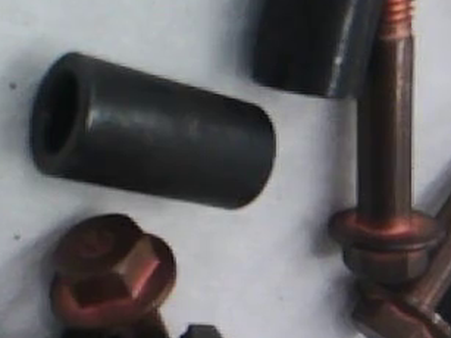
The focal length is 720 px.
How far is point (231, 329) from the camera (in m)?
0.138
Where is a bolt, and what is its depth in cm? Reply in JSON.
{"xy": [112, 269], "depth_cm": 10.6}
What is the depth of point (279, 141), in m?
0.130
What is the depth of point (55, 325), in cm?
12.0
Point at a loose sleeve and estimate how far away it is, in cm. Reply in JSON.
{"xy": [152, 128], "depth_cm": 10.2}
